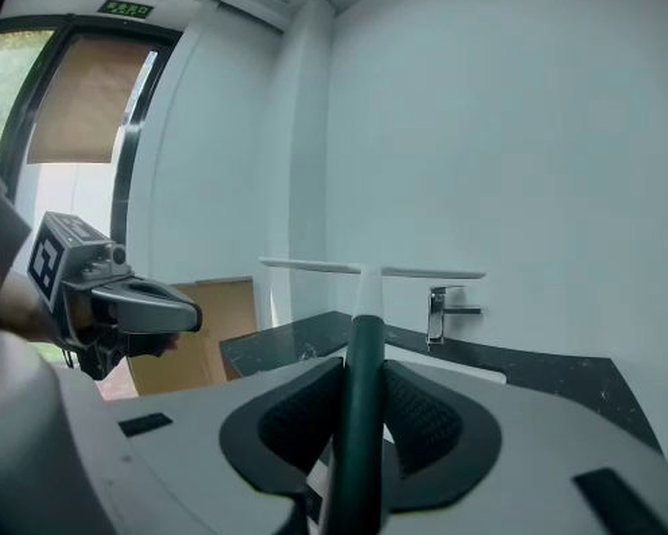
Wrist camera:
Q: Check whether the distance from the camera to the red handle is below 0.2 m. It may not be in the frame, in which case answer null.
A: null
